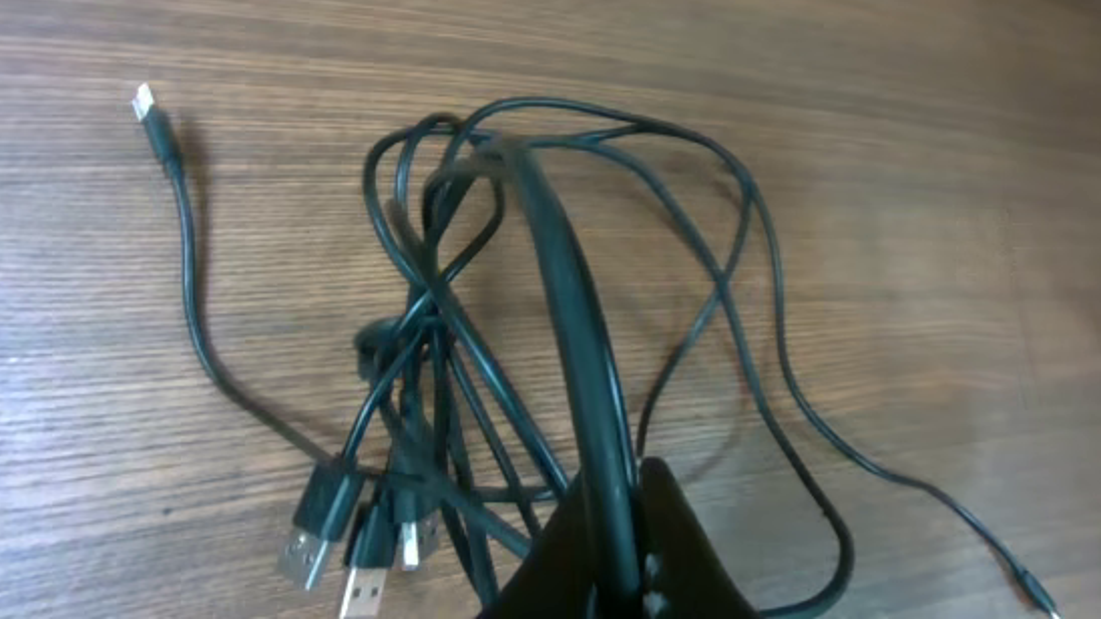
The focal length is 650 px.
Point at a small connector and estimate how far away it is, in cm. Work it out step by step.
Pixel: (334, 487)
Edge pixels: (294, 582), (342, 467)
Size in pixels = sqrt((342 - 294)^2 + (582 - 467)^2) = 125 px
Physical size: about 3.6 cm
Depth = focal length * physical size / size in pixels = 650 * 3.6 / 125 = 18.7 cm
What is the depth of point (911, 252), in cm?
33.4
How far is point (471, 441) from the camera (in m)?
0.222
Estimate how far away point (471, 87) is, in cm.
25.8
